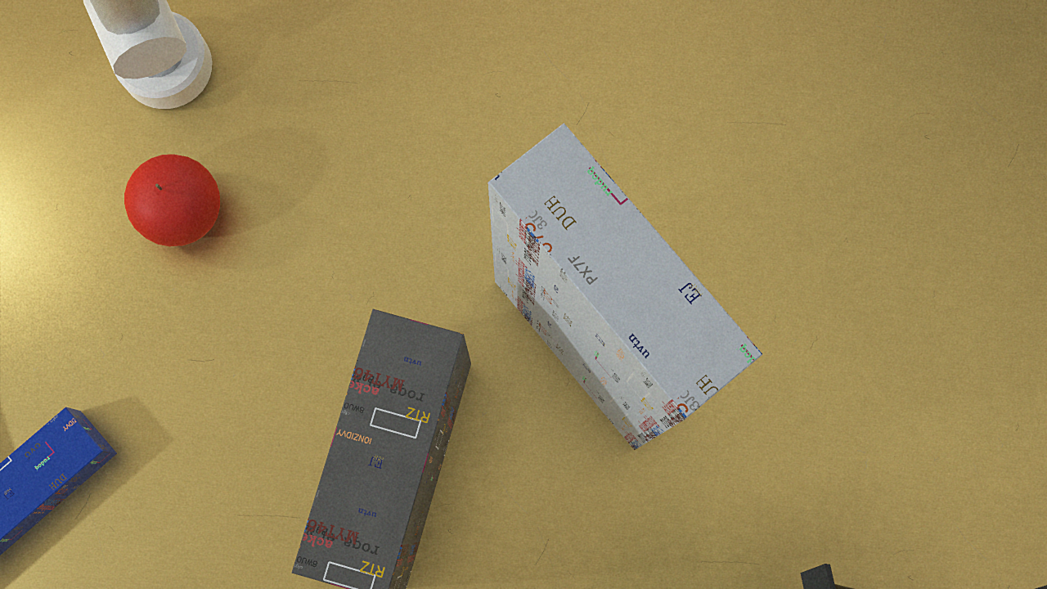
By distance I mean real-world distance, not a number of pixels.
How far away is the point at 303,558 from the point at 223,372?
0.239 m

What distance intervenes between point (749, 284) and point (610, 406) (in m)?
0.178

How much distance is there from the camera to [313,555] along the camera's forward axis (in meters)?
0.816

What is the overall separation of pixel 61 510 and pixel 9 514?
4.5 cm

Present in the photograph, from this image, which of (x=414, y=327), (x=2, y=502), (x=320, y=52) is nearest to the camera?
(x=414, y=327)

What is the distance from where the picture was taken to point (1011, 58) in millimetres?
1060

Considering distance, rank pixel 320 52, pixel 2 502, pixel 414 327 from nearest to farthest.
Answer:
pixel 414 327 → pixel 2 502 → pixel 320 52

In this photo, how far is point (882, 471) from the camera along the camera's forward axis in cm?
99.0

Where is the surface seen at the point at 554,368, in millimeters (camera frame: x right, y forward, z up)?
(26, 1004, -62)

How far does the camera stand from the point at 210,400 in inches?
39.23

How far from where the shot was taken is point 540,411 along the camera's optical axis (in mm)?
997

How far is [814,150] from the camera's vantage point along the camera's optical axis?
104.2 centimetres

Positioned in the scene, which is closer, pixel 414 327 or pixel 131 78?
pixel 414 327

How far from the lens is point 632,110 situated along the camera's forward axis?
1048 mm

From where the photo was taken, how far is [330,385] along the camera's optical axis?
1000 millimetres

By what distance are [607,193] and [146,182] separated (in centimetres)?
42.7

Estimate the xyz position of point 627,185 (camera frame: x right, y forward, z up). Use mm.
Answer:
(90, 1035, 94)

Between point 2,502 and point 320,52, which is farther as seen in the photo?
point 320,52

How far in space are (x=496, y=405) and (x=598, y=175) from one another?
0.328 metres

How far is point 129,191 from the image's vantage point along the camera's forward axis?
3.174 feet

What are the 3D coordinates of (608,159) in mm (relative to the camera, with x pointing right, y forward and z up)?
(73, 1039, 117)

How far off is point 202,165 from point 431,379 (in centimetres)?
30.2
